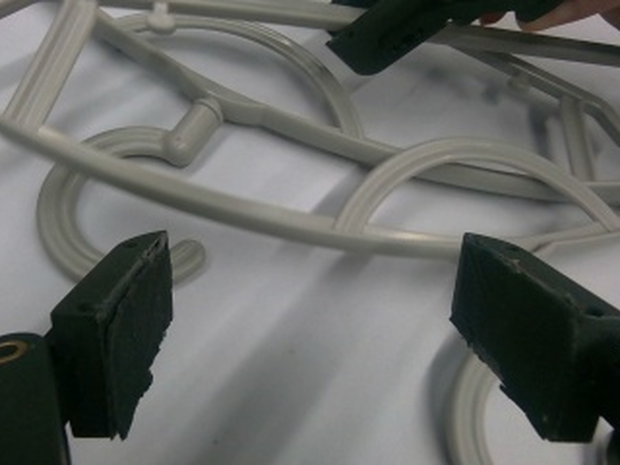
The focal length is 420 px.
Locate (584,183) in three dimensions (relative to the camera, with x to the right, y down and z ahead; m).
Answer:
(0.125, -0.023, 0.202)

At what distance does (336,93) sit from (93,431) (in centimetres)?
16.6

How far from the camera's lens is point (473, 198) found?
0.623 ft

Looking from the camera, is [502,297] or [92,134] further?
[92,134]

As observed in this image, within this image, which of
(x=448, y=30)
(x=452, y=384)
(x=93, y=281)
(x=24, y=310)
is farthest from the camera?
(x=448, y=30)

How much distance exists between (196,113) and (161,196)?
0.046m

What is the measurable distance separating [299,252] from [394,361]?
50 mm

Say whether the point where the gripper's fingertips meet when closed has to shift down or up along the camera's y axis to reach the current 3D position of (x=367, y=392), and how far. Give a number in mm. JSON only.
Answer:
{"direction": "down", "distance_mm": 44}

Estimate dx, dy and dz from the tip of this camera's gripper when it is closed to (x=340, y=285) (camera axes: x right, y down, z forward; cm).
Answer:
(1.0, 1.2, 4.1)

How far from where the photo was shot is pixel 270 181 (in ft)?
0.559

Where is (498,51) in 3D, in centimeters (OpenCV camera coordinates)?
(8.9, -8.6, 20.6)

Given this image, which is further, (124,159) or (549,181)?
(549,181)

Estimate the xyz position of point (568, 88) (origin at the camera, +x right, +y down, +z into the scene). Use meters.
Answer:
(0.133, -0.074, 0.226)

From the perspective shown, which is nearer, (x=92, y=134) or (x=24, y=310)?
(x=24, y=310)

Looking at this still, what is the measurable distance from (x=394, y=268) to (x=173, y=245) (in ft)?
0.272

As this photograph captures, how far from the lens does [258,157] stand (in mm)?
174

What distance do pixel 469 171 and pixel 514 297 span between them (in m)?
0.116

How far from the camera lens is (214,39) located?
20.3 centimetres

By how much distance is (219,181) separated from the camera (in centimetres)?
16.5

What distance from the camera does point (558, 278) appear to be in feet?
0.267

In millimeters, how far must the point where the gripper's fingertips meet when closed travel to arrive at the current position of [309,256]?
43

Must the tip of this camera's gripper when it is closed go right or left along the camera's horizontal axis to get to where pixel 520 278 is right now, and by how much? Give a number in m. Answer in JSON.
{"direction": "right", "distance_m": 0.039}

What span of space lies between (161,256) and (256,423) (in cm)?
6.6

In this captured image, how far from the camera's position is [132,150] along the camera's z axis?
0.161 meters

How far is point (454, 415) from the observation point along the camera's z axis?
0.462ft

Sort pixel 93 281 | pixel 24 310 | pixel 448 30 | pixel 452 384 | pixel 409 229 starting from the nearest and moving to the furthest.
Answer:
pixel 93 281
pixel 24 310
pixel 452 384
pixel 409 229
pixel 448 30

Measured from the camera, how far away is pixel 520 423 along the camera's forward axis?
0.145 metres
